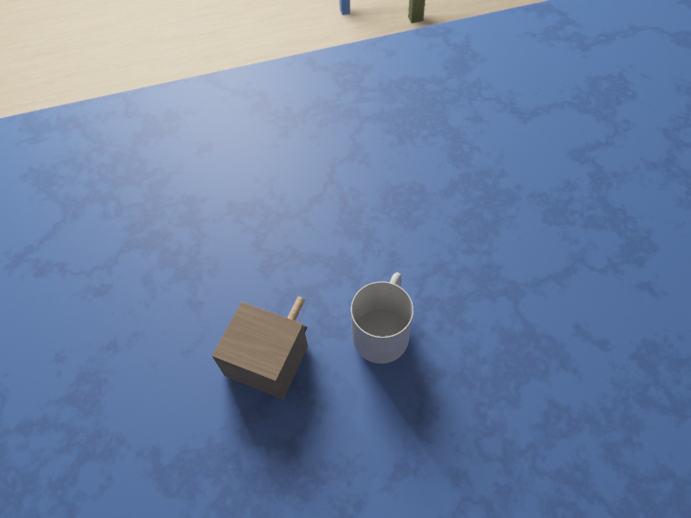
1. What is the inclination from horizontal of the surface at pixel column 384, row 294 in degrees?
Around 90 deg
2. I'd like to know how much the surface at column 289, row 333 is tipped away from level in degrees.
Around 0 deg
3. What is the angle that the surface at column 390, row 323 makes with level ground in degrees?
Around 0 deg
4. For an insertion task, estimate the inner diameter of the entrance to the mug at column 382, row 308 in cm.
Around 6.8 cm
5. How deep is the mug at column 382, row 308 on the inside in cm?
Around 7.2 cm
